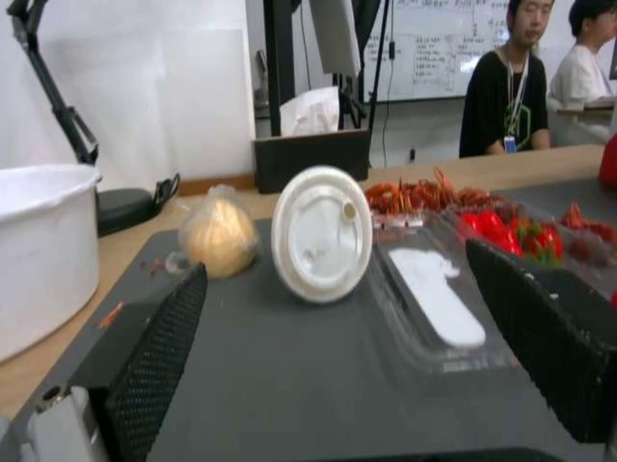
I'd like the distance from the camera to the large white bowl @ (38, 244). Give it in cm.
24.4 centimetres
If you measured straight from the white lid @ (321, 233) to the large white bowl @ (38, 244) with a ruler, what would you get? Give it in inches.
8.8 inches
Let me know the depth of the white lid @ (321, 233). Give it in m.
0.259 metres
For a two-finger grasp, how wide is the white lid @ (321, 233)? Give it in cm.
8.6 centimetres
